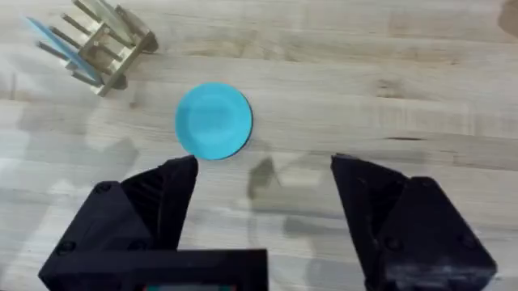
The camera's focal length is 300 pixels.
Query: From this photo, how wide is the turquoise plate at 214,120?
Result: 11.5 cm
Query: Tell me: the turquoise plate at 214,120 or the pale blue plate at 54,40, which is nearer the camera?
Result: The pale blue plate
